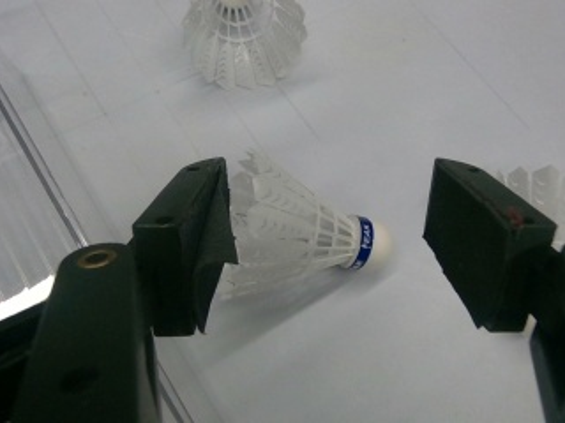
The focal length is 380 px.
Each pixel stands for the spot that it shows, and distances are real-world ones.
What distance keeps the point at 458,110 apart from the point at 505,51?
67mm

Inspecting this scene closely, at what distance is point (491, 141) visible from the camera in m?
0.23

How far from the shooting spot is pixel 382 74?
0.24 meters

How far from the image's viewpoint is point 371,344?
0.593ft

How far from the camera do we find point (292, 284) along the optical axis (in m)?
0.19

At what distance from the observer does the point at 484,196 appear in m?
0.08

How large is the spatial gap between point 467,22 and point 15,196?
294 mm

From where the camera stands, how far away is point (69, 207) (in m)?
0.19

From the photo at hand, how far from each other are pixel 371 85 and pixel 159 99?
125 millimetres

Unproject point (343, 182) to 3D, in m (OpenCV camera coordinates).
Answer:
(0.034, -0.016, 0.209)

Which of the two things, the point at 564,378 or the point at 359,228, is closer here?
the point at 564,378

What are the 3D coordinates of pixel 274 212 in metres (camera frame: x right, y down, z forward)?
(-0.003, 0.000, 0.143)

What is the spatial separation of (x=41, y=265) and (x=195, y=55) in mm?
129

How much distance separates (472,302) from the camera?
8.8 centimetres

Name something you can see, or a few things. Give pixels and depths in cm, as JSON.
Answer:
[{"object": "shuttlecock", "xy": [299, 231], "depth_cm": 15.1}]

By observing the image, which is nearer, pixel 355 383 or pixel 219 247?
pixel 219 247

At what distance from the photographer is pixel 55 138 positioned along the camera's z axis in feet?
0.68
